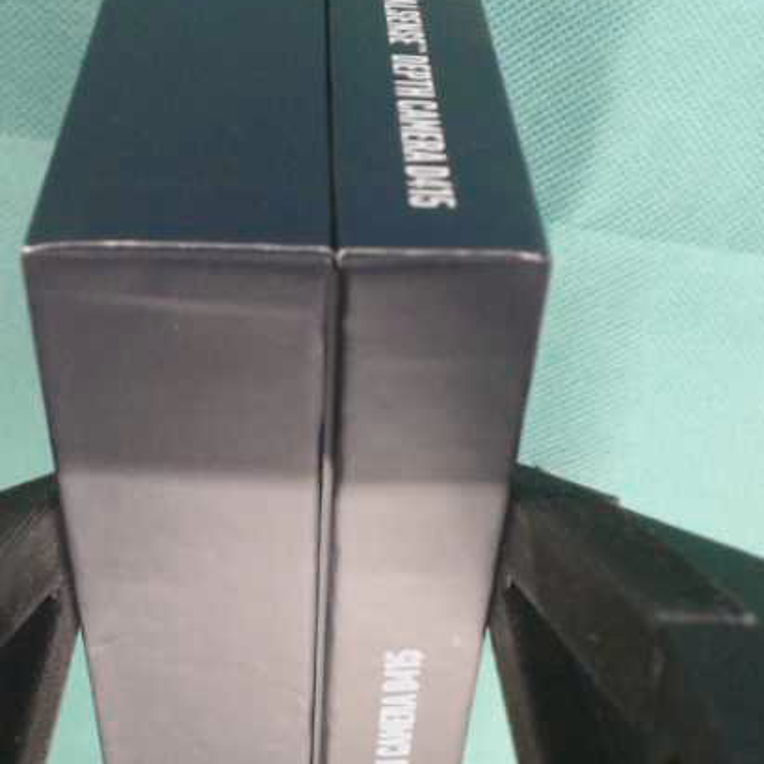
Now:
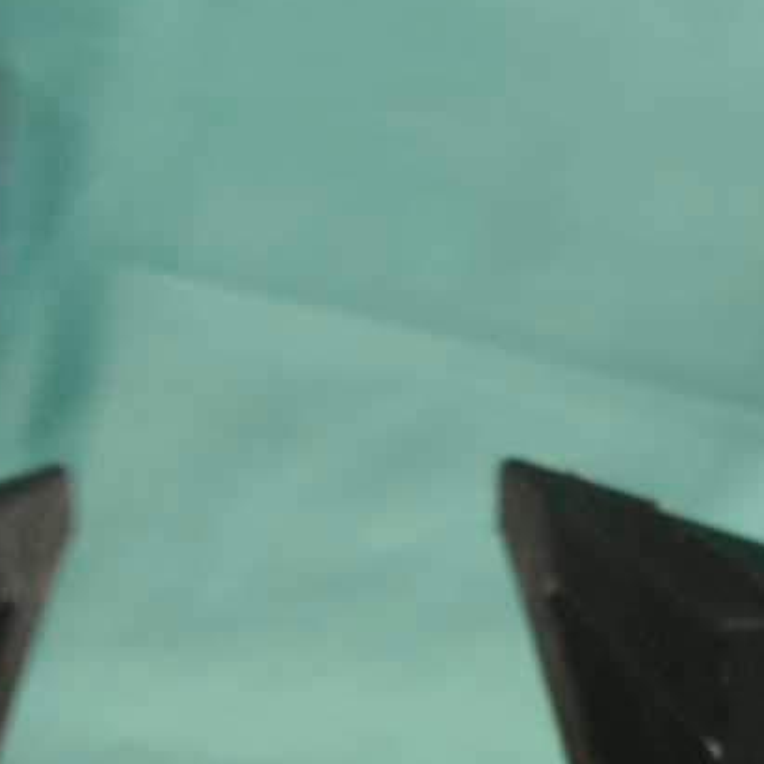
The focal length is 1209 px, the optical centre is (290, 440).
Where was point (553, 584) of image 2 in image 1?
on the gripper
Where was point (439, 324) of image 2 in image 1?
out of view
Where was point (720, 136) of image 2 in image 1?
out of view
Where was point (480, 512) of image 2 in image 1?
out of view
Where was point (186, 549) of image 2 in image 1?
hidden
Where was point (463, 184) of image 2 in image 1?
out of view
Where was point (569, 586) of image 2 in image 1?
on the gripper
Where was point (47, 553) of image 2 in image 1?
on the gripper
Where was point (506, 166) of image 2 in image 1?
out of view
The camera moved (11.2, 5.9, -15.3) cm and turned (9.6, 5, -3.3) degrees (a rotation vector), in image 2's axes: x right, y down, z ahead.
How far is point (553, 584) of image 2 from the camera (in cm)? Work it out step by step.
In image 1: it moves with the camera, so can't triangulate
Depth by eye ≈ 13.9 cm
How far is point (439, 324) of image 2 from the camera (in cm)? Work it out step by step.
In image 1: out of view, so can't triangulate
Depth by eye ≈ 40.2 cm
